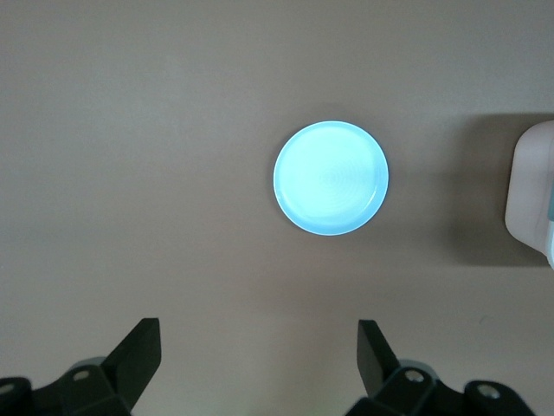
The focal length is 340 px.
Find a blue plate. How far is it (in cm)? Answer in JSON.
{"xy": [331, 178], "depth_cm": 55.8}
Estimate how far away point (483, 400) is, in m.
0.09
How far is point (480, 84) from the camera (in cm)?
52.7
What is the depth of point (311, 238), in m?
0.59
